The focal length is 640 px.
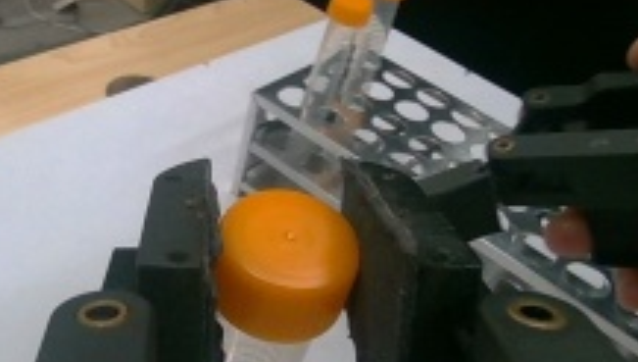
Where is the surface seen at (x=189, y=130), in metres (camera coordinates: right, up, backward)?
(-0.088, 0.034, -0.425)

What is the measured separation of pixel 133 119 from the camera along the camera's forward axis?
16.50 inches

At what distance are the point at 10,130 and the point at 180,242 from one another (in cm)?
38.4

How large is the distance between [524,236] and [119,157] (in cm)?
23.4

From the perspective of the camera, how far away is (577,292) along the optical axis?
0.942 ft

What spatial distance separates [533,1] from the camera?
1.13m

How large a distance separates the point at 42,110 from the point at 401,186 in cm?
39.8

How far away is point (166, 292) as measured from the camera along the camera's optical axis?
76 mm

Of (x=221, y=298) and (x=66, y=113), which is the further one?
(x=66, y=113)

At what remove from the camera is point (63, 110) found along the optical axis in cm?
44.1

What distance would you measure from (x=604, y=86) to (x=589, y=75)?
97.9 cm

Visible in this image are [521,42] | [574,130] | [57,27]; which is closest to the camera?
[574,130]

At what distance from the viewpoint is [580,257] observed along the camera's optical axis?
0.20 metres

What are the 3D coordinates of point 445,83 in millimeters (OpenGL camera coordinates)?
(100, 79, -549)

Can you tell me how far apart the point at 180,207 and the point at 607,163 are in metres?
0.13

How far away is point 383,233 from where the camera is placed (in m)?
0.09

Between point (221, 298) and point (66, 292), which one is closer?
point (221, 298)

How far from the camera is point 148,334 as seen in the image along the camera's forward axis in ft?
0.22

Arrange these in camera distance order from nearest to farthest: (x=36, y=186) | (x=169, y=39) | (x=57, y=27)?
(x=36, y=186) → (x=169, y=39) → (x=57, y=27)

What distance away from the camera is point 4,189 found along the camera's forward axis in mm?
341

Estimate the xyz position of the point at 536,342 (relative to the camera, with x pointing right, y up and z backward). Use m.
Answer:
(0.022, -0.017, -0.070)

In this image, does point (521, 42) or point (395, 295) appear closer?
point (395, 295)

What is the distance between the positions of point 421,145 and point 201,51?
0.894ft
